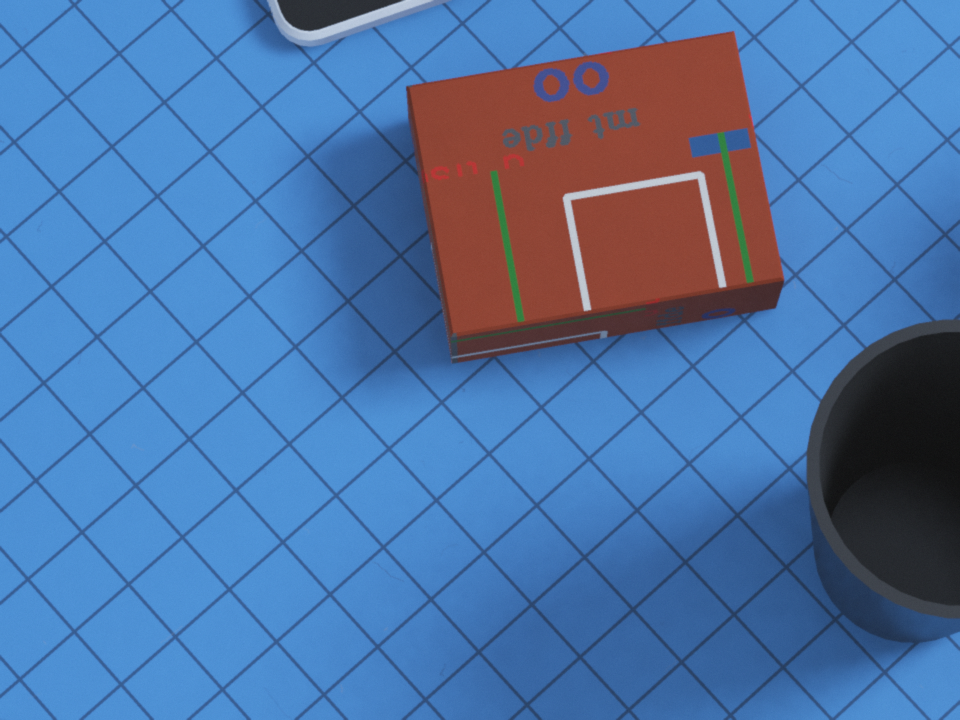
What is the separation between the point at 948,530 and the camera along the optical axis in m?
0.931

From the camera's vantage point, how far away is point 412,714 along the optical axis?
0.925 metres

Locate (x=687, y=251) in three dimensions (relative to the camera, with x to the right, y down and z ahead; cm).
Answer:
(5.2, -2.7, 92.1)

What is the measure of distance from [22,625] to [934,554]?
0.766 feet

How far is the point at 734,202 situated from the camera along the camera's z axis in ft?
3.033

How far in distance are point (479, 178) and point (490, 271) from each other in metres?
0.025

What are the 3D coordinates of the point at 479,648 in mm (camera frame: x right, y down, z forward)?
(0, 74, 928)

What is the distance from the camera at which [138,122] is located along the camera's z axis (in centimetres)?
96.1

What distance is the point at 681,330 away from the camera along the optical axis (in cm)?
94.8

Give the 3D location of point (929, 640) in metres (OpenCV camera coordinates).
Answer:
(0.114, 0.071, 0.923)

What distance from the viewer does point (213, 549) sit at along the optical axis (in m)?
0.935

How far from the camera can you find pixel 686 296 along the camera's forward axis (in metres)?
0.919

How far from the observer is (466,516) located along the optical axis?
936 mm

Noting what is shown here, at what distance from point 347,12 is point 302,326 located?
0.277 feet

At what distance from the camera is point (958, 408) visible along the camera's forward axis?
0.892 m

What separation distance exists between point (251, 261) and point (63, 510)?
0.081 meters

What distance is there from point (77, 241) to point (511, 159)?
4.65 inches

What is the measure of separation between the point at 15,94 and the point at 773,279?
20.8cm
